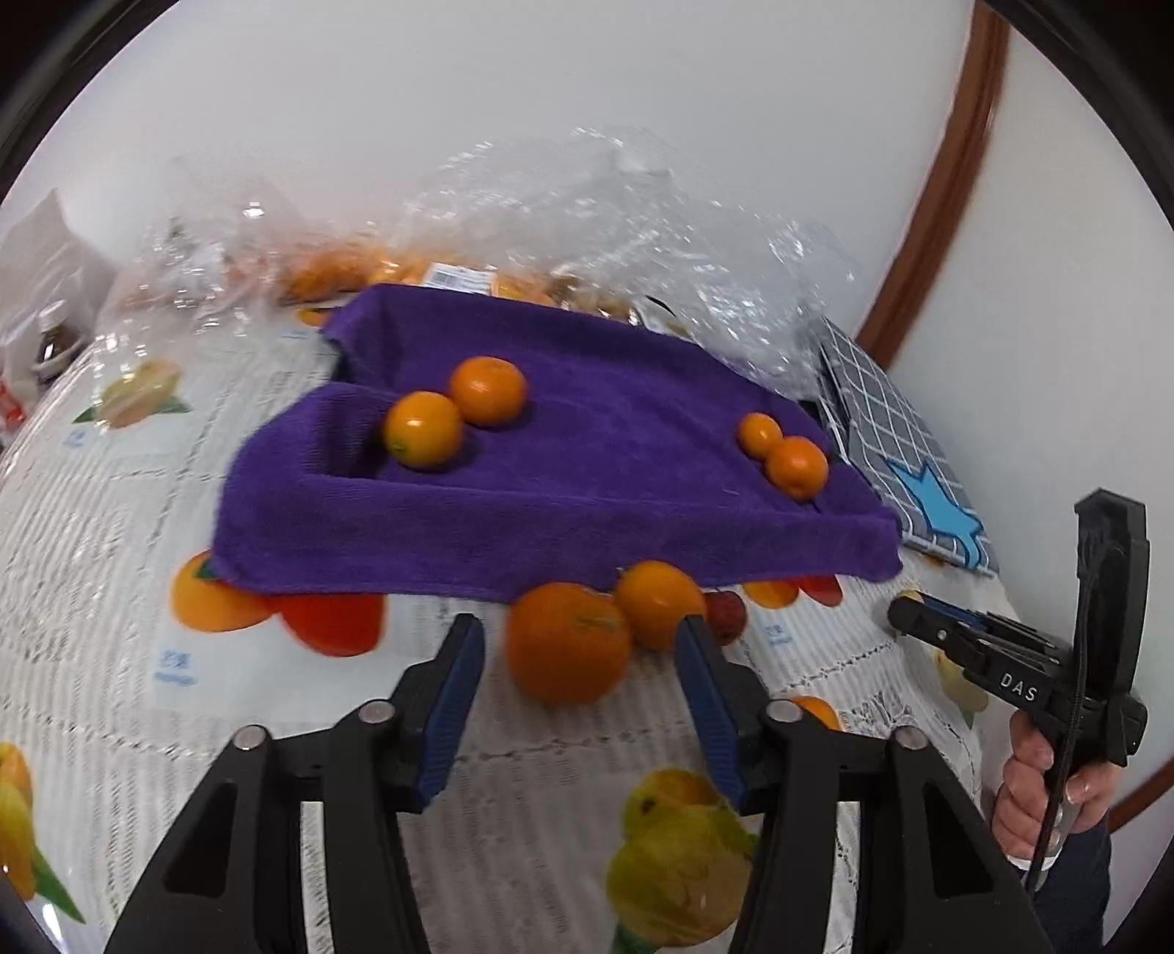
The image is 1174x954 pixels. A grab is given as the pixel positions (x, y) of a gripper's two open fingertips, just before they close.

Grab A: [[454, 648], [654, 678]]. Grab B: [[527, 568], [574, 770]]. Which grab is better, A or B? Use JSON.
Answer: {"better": "A", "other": "blocked"}

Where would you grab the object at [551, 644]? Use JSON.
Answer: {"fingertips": [[479, 608], [638, 703]]}

